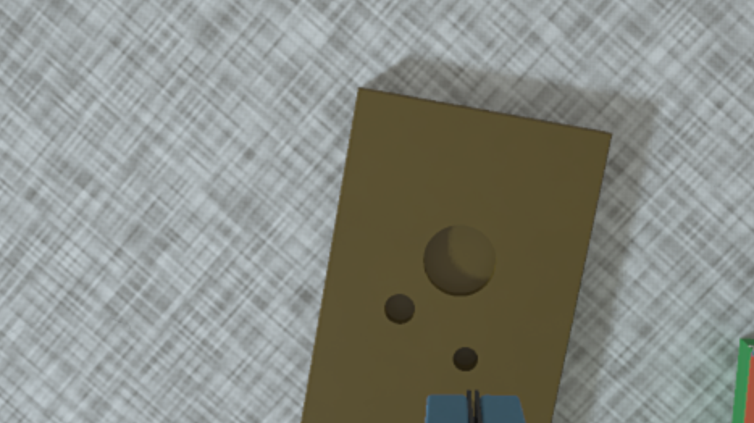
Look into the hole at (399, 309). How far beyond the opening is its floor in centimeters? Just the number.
0.5
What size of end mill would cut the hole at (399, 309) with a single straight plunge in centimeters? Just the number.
1.0
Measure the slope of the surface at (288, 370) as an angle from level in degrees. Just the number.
0
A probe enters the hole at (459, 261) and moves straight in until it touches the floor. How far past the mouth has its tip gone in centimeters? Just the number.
0.4
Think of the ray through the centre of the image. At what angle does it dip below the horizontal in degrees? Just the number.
79
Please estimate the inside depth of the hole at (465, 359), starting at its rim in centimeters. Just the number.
0.7
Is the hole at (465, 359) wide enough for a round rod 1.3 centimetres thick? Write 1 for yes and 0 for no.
0
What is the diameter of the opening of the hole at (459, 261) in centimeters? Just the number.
2.4
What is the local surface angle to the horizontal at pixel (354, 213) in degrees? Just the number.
0
